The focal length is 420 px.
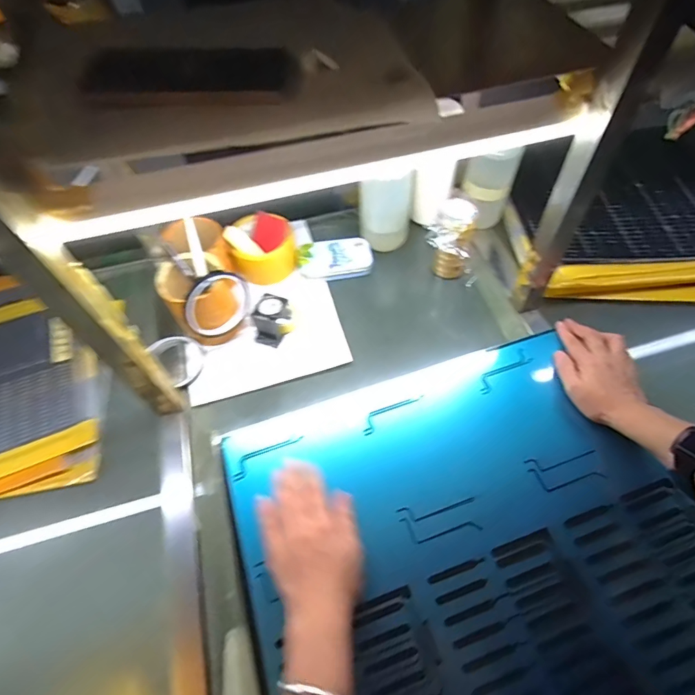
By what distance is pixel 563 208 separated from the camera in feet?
1.534

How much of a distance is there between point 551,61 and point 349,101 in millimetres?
378

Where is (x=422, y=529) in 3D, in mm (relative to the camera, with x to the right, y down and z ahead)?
(81, 197, 456)

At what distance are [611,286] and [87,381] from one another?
0.735 metres

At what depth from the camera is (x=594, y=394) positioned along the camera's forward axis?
1.651ft

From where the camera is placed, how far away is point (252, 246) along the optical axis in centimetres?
62.5

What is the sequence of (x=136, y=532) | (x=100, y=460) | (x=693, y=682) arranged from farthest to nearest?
(x=136, y=532) > (x=100, y=460) > (x=693, y=682)

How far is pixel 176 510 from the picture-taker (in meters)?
0.484

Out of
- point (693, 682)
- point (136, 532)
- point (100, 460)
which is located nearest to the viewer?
point (693, 682)

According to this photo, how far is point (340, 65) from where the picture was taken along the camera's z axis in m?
0.365

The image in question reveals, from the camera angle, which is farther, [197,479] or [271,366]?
[271,366]

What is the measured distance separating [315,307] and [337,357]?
92 millimetres

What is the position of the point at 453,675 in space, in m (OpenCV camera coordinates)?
(0.099, 0.303, 0.389)

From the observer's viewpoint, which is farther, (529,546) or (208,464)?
(208,464)

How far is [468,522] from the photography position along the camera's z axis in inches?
17.97

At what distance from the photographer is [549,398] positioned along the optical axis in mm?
533

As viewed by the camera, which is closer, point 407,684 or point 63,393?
point 407,684

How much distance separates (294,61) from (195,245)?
26.8 cm

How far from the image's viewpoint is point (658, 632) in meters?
0.400

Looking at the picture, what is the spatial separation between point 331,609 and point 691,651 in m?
0.345

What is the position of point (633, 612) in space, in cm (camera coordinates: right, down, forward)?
(28.2, 26.1, 40.8)

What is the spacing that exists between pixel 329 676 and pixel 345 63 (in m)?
0.505

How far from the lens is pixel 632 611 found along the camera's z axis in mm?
409
